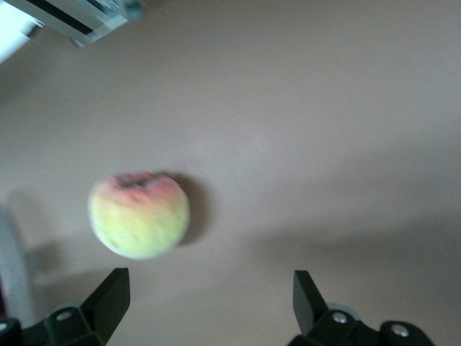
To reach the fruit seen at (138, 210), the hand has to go left.
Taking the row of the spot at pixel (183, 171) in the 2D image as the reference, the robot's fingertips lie below it.
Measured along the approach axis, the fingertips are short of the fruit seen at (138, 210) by 51 mm.
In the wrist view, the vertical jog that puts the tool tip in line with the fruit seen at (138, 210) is 26 mm up.
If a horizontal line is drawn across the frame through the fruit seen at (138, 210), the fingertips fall below it.
